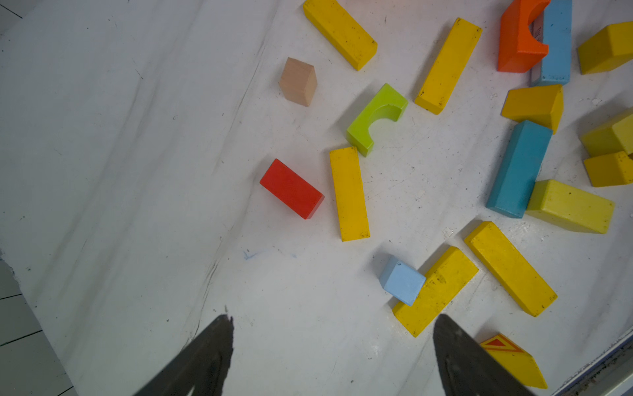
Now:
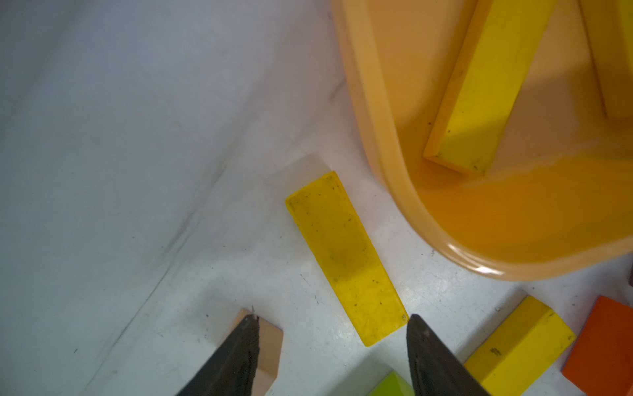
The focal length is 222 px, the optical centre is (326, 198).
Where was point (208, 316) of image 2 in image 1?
[277, 81]
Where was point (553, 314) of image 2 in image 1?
[465, 21]
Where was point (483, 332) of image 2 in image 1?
[434, 59]
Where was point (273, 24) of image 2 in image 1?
out of view
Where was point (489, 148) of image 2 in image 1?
out of view
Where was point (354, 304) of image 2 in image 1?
[346, 43]
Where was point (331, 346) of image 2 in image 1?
[343, 84]
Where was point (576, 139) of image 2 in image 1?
out of view
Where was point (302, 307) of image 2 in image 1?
[323, 66]
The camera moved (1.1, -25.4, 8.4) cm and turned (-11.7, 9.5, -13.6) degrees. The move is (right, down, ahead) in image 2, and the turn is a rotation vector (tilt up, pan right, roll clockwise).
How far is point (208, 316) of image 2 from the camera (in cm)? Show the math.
In image 1: (277, 81)
Lens distortion: small, but non-square pixels can throw off triangulation
Estimated depth ≈ 13.0 cm
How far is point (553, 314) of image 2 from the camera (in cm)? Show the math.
In image 1: (465, 21)
Lens distortion: small, but non-square pixels can throw off triangulation
Estimated depth ≈ 13.7 cm
